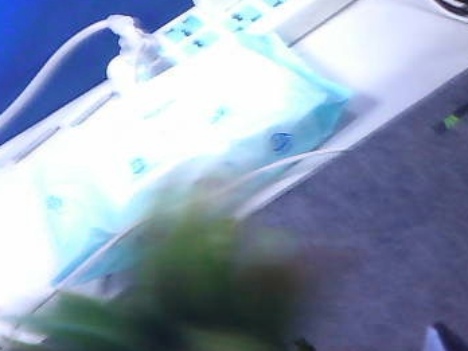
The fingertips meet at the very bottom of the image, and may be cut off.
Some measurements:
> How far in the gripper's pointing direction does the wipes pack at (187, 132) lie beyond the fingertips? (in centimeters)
Approximately 28.0cm.
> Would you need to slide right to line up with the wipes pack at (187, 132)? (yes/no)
No.
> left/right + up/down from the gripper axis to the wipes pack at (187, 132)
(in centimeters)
Left by 3.9cm, down by 15.8cm.
